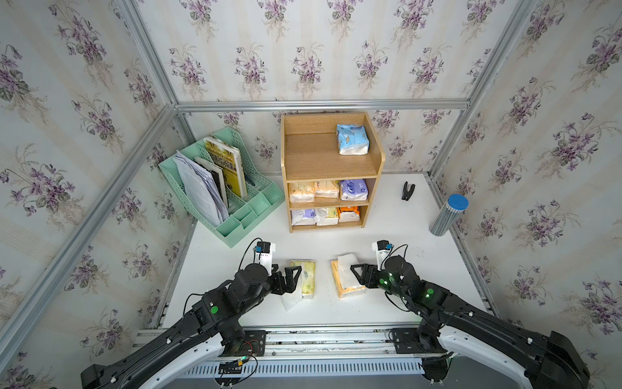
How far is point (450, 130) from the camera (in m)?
1.07
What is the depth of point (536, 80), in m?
0.71
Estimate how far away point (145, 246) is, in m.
0.83
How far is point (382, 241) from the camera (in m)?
0.74
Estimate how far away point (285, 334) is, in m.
0.78
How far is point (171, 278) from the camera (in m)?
0.94
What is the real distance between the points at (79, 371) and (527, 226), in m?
1.18
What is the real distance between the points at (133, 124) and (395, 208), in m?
1.06
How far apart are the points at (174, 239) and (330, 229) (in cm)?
65.3
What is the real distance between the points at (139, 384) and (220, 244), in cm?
55.8
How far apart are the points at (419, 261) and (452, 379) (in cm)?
37.1
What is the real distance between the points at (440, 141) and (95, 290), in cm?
139.0
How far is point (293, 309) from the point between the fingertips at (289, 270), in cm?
17.3
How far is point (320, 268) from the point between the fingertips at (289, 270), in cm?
18.5
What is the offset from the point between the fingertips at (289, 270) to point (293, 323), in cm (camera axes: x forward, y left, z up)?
4.7, -1.2, -19.3
